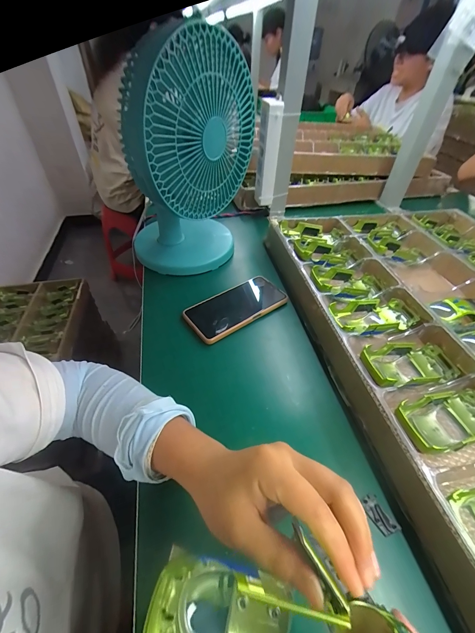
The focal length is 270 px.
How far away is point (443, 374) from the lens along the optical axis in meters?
0.362

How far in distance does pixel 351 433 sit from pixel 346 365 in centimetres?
8.0

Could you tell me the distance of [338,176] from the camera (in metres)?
0.773

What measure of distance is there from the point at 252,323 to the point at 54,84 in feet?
4.932

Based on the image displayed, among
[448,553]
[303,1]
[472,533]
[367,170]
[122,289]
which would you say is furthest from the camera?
[122,289]

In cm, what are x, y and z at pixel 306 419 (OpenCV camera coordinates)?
(8.3, 12.5, 33.0)

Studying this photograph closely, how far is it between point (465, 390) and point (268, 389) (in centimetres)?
23.7

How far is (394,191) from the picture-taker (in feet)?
2.407

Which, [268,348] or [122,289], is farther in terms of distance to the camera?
[122,289]

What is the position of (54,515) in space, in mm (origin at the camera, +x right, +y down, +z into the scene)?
(-196, 213, 292)

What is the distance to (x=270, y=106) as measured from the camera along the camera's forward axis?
514mm

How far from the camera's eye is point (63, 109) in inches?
50.55

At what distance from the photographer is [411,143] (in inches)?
25.30

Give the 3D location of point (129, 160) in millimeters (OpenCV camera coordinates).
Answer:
(-144, -208, 365)

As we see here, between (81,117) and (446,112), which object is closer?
(446,112)

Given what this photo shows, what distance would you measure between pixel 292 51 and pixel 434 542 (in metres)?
0.698

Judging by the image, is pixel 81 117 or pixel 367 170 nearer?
pixel 367 170

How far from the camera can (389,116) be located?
1.201 metres

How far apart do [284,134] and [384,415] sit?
0.542 meters

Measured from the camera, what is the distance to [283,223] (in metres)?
0.568

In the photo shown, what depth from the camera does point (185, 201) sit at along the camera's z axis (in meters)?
0.411

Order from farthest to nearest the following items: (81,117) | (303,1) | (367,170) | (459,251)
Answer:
1. (81,117)
2. (367,170)
3. (459,251)
4. (303,1)

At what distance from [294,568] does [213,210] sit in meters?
0.461
